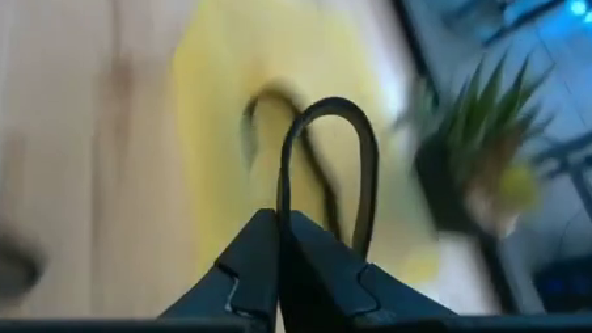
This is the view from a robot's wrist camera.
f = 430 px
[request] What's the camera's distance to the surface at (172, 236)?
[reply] About 8.8in from the camera.
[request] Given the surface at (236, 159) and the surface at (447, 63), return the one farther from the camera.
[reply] Probably the surface at (447, 63).
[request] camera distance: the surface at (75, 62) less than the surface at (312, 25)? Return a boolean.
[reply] True
